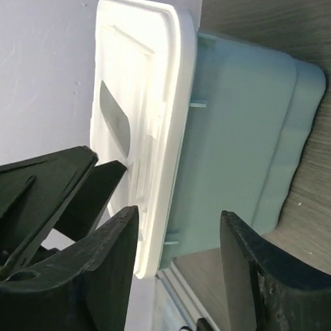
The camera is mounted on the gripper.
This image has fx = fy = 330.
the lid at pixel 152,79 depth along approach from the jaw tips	10.9 centimeters
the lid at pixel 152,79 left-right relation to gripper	Left
